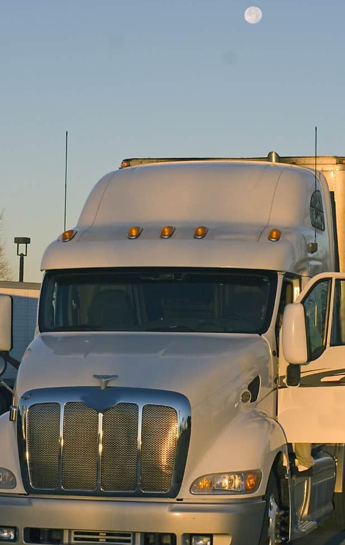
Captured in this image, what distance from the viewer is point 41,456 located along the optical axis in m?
9.14

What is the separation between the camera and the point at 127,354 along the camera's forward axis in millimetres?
9404

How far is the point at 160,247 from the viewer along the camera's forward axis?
10.4 metres

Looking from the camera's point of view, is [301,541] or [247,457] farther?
[301,541]

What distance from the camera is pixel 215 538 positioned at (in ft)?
29.0

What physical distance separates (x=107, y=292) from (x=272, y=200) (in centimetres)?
188

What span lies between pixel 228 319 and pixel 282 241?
87 cm

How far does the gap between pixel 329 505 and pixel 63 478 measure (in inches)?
147

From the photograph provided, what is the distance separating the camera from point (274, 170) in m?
11.7

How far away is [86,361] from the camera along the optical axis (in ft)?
30.8

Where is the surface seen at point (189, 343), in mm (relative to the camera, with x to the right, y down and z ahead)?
(136, 548, 9706)

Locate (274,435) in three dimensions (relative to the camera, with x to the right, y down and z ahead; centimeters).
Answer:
(77, 124, 952)

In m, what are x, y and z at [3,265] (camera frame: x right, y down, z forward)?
(-9.55, -0.39, 70.70)

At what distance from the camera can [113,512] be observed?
8.83 metres

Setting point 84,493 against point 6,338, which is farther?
point 6,338

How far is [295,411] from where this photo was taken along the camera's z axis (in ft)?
33.5

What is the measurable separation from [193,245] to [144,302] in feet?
2.13

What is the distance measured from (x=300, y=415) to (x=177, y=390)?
5.31ft

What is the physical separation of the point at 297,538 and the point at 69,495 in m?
3.18

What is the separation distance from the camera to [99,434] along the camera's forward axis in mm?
8980
